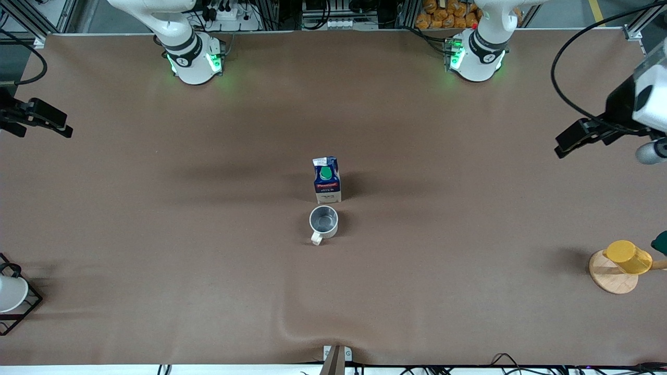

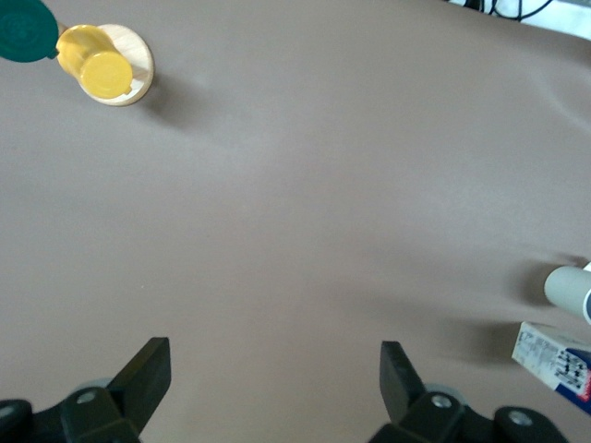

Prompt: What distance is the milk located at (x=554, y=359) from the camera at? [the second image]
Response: 56.0 cm

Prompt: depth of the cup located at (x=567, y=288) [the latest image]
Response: 58.1 cm

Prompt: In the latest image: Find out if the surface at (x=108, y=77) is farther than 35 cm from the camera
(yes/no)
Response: Yes

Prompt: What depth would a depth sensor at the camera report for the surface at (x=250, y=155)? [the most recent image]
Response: 62.2 cm

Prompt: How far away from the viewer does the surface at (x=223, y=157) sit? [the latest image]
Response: 62.3 cm

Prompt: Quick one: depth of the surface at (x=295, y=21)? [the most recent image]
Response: 59.6 cm

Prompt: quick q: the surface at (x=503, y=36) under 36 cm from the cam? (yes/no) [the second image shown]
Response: No

